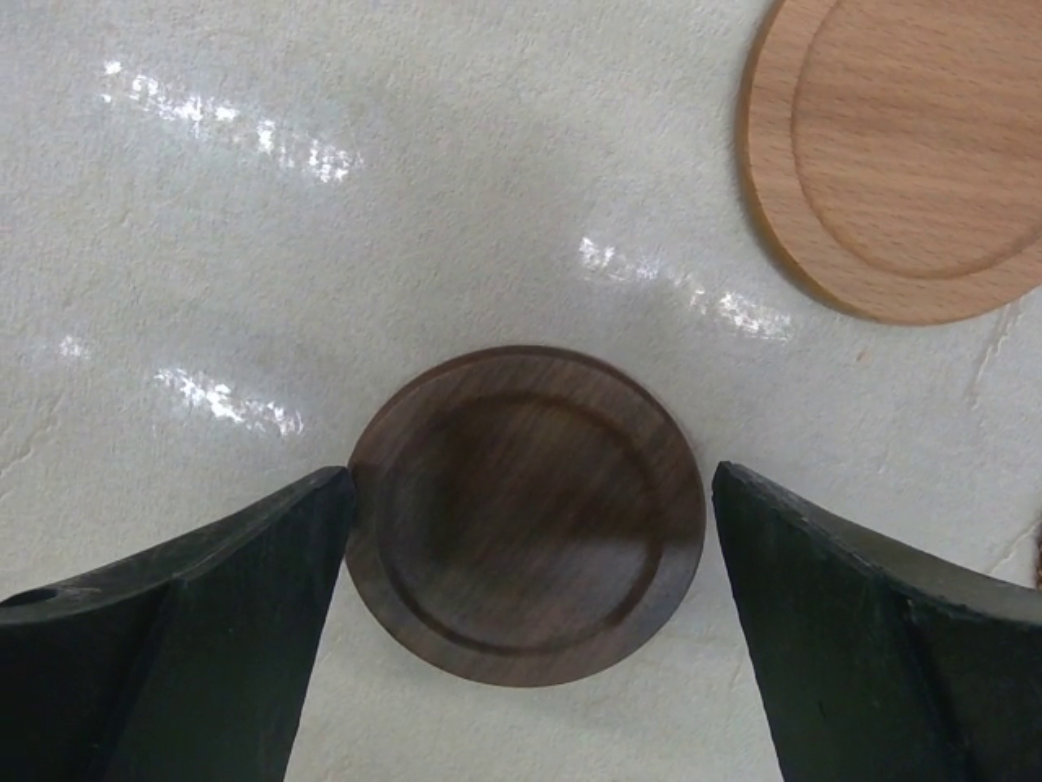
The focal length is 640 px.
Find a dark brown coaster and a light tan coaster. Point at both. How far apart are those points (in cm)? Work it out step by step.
Dark brown coaster: at (525, 514), depth ≈ 15.6 cm
Light tan coaster: at (904, 155), depth ≈ 14.0 cm
Difference in the image plane ≈ 11.7 cm
Depth difference = 15.6 − 14.0 = 1.6 cm
Distance = √(difference in the image plane² + depth difference²) = √(11.7² + 1.6²) = 11.8 cm
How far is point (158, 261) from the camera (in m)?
0.15
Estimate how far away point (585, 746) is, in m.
0.18
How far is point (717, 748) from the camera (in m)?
0.18
